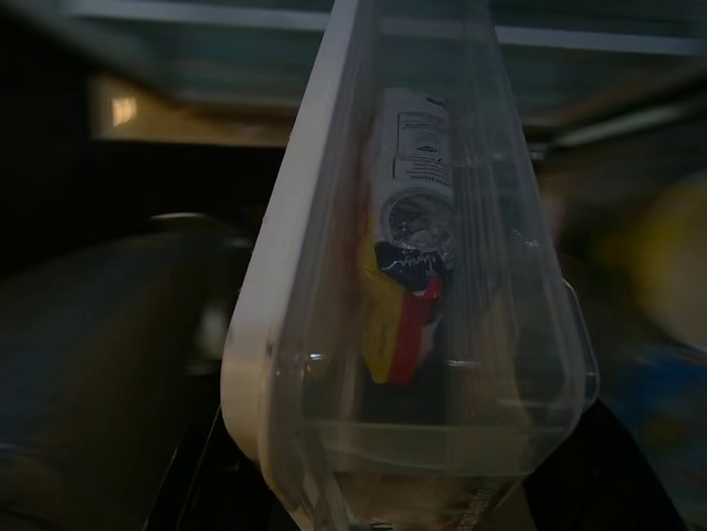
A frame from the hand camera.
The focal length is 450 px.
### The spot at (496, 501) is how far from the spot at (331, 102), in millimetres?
96

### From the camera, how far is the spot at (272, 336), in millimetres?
64

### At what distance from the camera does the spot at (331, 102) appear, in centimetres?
11.2

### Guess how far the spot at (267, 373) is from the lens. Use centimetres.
6.1

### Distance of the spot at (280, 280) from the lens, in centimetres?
7.2

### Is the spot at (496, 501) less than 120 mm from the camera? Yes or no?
Yes

